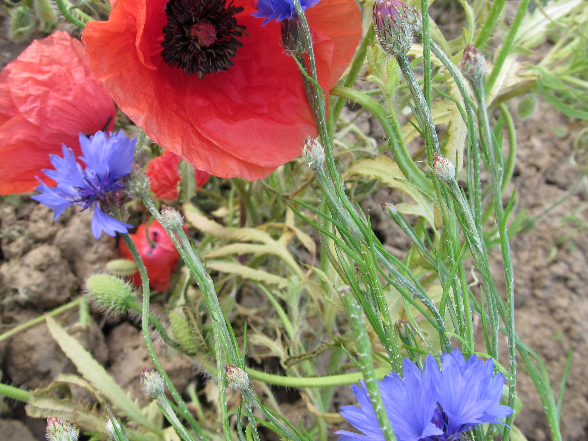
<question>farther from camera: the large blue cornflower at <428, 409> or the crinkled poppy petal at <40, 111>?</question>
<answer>crinkled poppy petal</answer>
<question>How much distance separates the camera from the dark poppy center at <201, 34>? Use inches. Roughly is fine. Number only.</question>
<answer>7</answer>
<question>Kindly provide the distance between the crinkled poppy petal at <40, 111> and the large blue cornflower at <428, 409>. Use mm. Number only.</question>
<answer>135</answer>
